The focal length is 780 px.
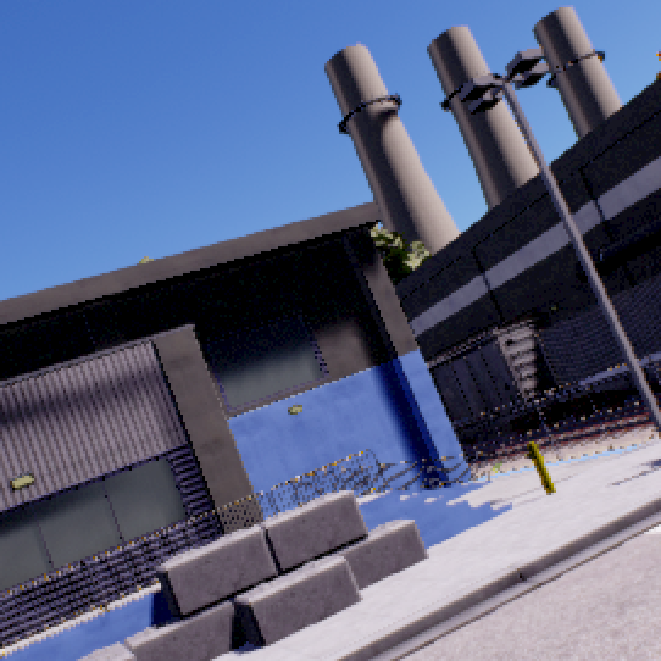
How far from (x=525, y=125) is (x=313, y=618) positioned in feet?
44.0

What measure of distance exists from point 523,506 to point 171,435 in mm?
7908

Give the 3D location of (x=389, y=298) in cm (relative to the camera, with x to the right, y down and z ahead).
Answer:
(206, -107, 2900)

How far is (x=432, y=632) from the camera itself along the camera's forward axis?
10.8 meters

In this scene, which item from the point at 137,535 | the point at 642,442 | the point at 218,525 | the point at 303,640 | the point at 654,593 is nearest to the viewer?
the point at 654,593

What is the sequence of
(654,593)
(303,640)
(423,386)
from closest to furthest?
1. (654,593)
2. (303,640)
3. (423,386)

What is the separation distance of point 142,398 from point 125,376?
619 mm

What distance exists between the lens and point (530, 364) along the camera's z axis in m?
34.7

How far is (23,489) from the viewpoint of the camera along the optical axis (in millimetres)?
15614

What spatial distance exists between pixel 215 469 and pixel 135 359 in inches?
120

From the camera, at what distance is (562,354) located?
31727mm

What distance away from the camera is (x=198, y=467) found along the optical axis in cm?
1685

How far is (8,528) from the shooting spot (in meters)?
15.4

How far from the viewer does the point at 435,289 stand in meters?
46.9

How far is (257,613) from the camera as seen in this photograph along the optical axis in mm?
12972

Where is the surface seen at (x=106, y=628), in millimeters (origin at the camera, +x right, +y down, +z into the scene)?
(-4155, 5510, 13877)

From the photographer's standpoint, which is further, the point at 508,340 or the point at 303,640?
the point at 508,340

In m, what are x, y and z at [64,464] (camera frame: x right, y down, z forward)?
(-5.65, 2.88, 16.04)

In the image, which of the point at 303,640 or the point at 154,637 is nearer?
the point at 303,640

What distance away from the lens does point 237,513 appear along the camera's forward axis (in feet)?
55.2

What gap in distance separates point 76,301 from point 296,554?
1341cm

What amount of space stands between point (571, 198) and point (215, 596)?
89.5 feet

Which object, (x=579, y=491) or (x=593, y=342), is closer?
(x=579, y=491)
